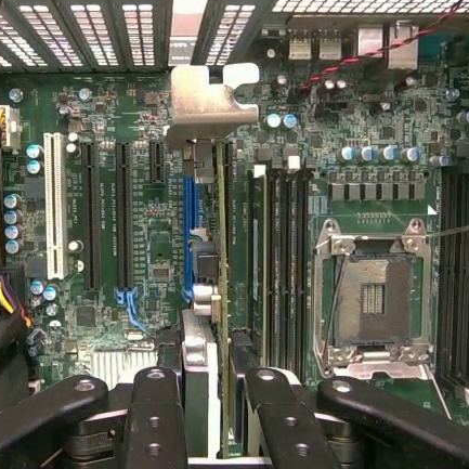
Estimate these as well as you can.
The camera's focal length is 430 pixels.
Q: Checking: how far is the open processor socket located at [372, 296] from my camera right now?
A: 27.0 cm.
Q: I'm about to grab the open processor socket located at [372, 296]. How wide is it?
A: 7.7 cm.
